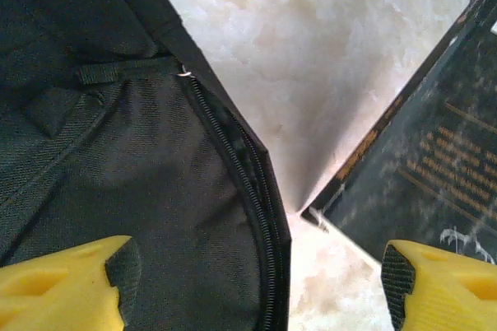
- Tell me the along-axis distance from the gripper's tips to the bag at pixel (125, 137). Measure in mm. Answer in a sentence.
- In the pointing direction, the distance still to close between the jaws and the bag is 83 millimetres.
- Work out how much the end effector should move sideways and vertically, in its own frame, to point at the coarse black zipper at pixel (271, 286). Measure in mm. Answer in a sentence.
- The in-plane displacement from the gripper axis to the coarse black zipper at pixel (271, 286) amounts to 7 millimetres right and 94 millimetres down.
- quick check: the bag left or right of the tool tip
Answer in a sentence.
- The bag is positioned to the gripper's left.
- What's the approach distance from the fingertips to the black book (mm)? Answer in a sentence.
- The approach-axis offset between the TCP and the black book is 92 millimetres.
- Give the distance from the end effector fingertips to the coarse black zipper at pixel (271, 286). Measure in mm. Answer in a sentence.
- Measured from the fingertips, the coarse black zipper at pixel (271, 286) is 114 millimetres away.
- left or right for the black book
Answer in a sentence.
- To center on the black book, the arm must translate right.
